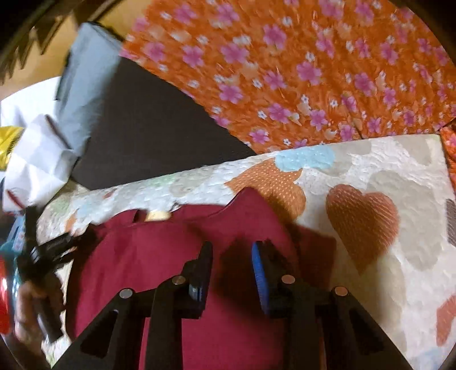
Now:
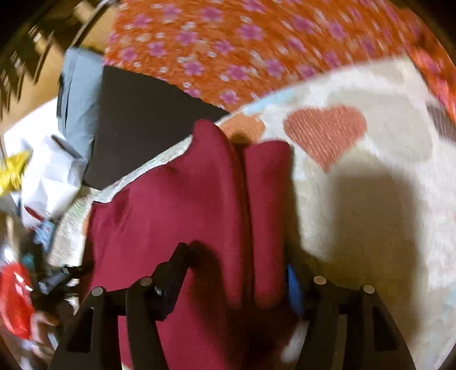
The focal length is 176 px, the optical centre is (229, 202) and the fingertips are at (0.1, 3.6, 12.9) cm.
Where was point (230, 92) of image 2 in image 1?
[263, 132]
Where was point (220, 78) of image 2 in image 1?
[257, 114]
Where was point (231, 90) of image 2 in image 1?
[264, 130]
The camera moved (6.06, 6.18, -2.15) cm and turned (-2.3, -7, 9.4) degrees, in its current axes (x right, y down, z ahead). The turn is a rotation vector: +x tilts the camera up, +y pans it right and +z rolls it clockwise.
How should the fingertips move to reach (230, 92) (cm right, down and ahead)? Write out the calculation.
Same point in image 1: (263, 132)
Lens distortion: large, but it has little effect on this depth
With the camera's turn undone = (263, 132) rotated by (2.3, 7, -9.4) degrees = (273, 115)
Parallax in x = 273 − 230 = 43 px
Pixels from centre = 273 − 229 = 44 px
Depth = (focal length × move right − pixels from centre × move ahead) / parallax = (176 × 6.06 − 44 × (-2.15)) / 43 = (1066.56 − (-94.6)) / 43 = 1161.16 / 43 = 27.0 cm
Right of the camera ≈ 0.3 cm
Down from the camera ≈ -19.5 cm
Offset = (right, down, depth) − fingertips = (0.3, -19.5, 27.0) − (0.1, 3.6, 12.9) = (0.2, -23.1, 14.1) cm
If I closed now, would that point be between the fingertips? no
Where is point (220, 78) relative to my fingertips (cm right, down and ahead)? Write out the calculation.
Same point in image 1: (257, 114)
Lens distortion: too large to triangulate
Depth by eye ≈ 24.1 cm
Right of the camera ≈ -1.4 cm
Down from the camera ≈ -20.5 cm
Offset = (right, down, depth) − fingertips = (-1.4, -20.5, 24.1) − (0.1, 3.6, 12.9) = (-1.5, -24.1, 11.2) cm
If I closed now, would that point be between the fingertips? no
